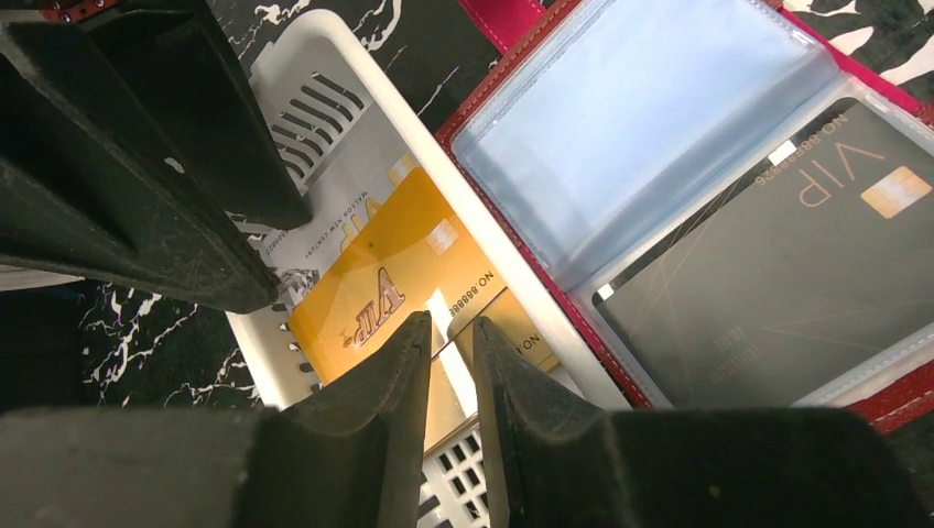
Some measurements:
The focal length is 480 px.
From the wrist camera view, how far is the dark VIP card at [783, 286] from the fingertips? Reply in plain English.
=> Distance from the fingertips to the dark VIP card: 9.3 centimetres.
